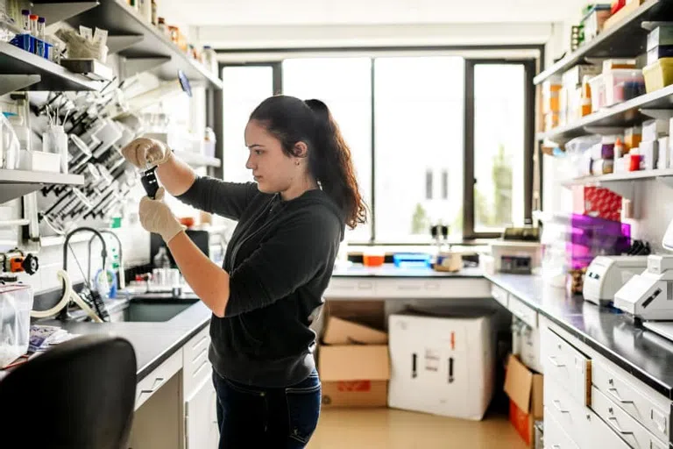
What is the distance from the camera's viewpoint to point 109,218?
119 inches

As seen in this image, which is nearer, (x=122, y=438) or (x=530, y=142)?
(x=122, y=438)

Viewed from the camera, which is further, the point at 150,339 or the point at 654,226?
the point at 654,226

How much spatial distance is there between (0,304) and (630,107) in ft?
7.24

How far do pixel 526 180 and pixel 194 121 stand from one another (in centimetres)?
243

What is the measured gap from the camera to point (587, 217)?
3.05 metres

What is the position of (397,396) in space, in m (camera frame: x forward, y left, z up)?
(3.89, -0.38, -1.08)

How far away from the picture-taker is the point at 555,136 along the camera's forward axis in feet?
11.1

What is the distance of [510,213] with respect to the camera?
4625 millimetres

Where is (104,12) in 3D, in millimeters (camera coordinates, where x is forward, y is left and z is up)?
(2385, 893, 815)

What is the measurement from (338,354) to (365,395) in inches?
12.9

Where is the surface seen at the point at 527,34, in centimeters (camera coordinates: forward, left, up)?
(424, -131, 130)

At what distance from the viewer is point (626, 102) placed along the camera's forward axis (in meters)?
2.40

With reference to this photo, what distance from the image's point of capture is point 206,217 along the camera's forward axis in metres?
4.05

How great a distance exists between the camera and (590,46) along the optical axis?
9.04 ft

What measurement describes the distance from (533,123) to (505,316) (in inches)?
55.9

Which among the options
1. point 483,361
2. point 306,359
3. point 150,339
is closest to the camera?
point 306,359

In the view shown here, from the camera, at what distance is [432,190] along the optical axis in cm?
465

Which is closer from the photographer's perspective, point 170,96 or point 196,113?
point 170,96

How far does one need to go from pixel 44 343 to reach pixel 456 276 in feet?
8.43

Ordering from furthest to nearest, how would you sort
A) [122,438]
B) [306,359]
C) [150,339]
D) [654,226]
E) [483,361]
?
1. [483,361]
2. [654,226]
3. [150,339]
4. [306,359]
5. [122,438]

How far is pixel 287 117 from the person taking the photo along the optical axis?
158 cm

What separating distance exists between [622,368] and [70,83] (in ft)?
6.17
